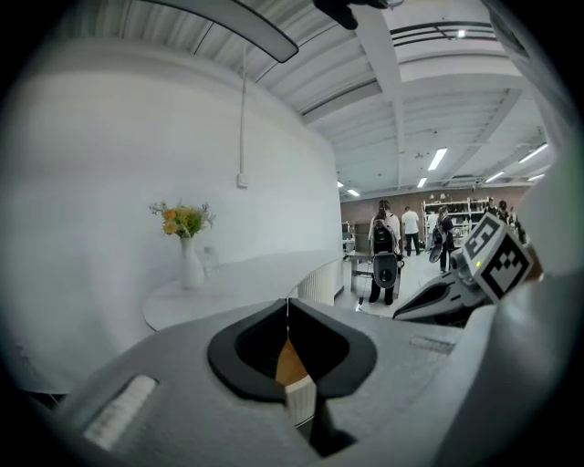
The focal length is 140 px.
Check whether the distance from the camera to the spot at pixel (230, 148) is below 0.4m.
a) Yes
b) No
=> b) No
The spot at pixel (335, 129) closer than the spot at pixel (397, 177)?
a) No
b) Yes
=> b) Yes
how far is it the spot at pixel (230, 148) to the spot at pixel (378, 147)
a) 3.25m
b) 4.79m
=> a) 3.25m
